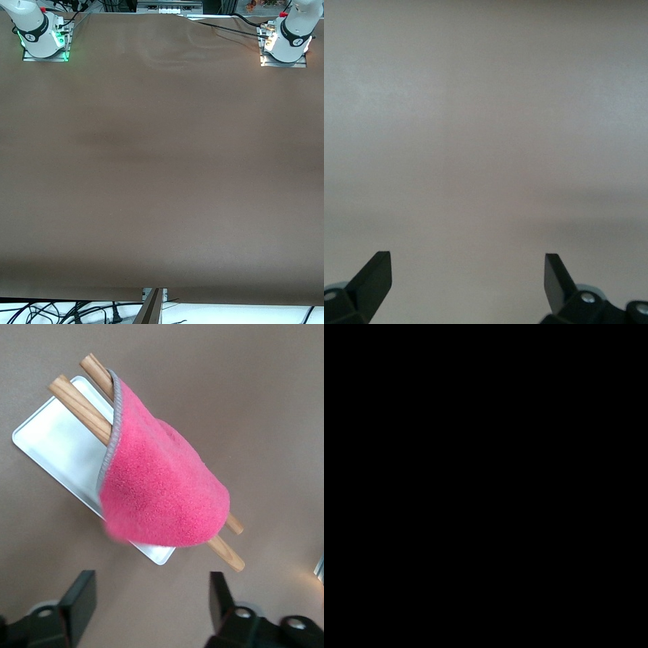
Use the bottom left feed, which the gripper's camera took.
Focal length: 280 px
How far does the arm still need to advance before the fingertips are even with the towel at 162,493?
Answer:
58 mm.
How far do I need to slide sideways to line up with the towel at 162,493?
Answer:
Right: 4 mm.
